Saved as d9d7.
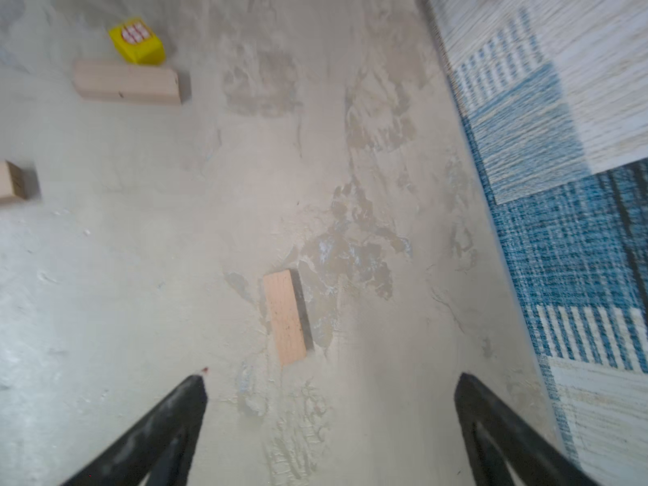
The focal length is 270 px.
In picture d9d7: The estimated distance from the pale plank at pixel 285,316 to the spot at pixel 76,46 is 283 mm.
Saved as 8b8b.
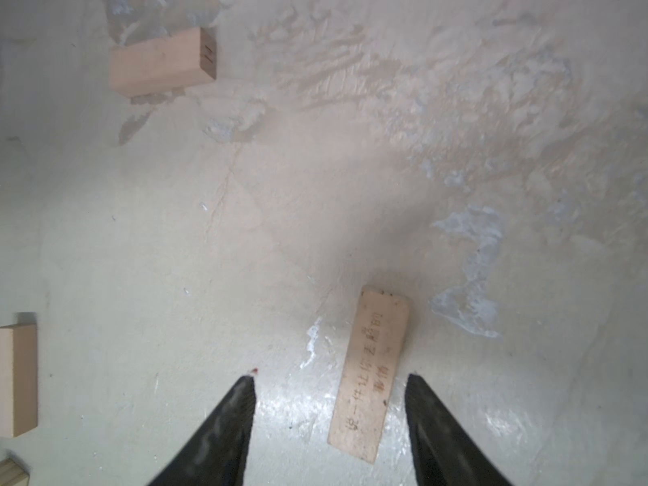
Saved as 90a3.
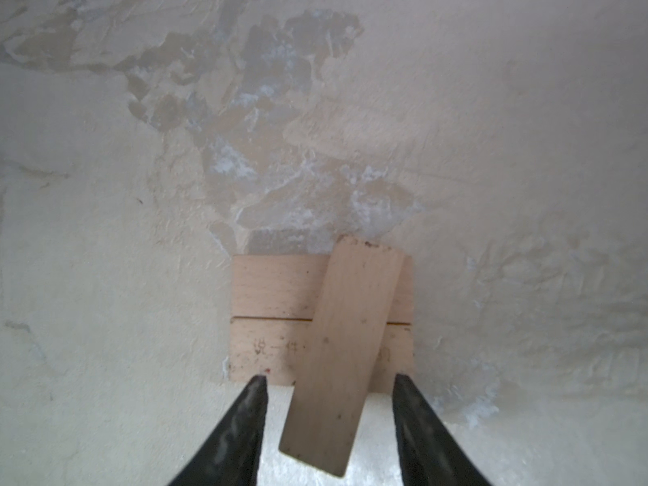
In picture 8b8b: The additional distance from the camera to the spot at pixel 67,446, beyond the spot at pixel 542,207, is 87 mm.
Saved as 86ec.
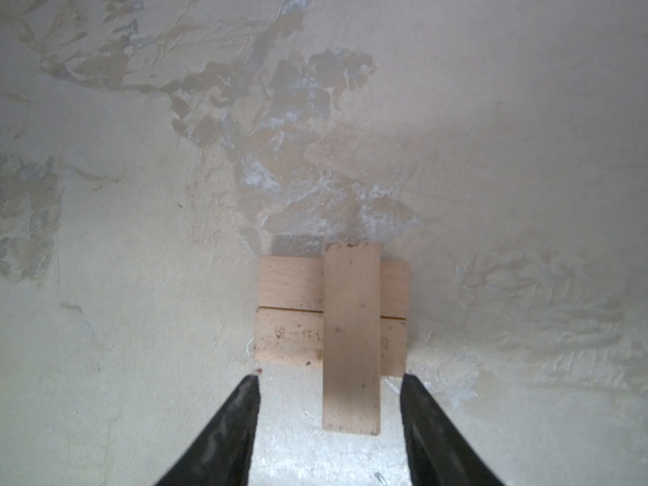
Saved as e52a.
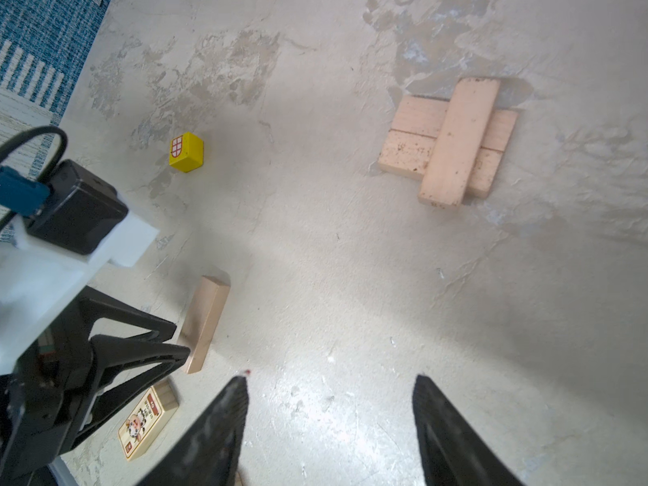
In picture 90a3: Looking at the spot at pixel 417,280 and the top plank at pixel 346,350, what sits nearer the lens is the top plank at pixel 346,350.
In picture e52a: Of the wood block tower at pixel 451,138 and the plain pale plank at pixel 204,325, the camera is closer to the wood block tower.
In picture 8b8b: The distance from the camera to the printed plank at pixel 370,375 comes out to 134 mm.
